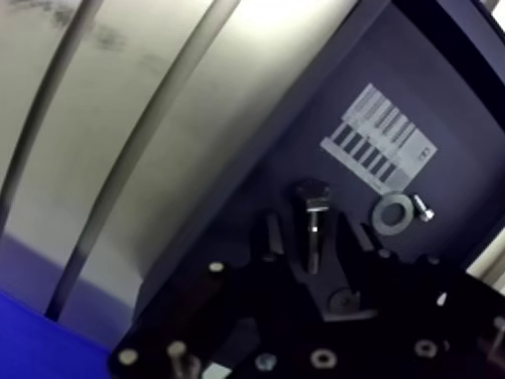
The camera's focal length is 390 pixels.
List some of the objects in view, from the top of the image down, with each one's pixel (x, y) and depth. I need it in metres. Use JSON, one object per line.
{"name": "metal bolt", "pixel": [314, 194], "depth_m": 0.164}
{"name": "metal washer", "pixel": [404, 201], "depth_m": 0.178}
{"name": "metal bolt", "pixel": [425, 214], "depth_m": 0.178}

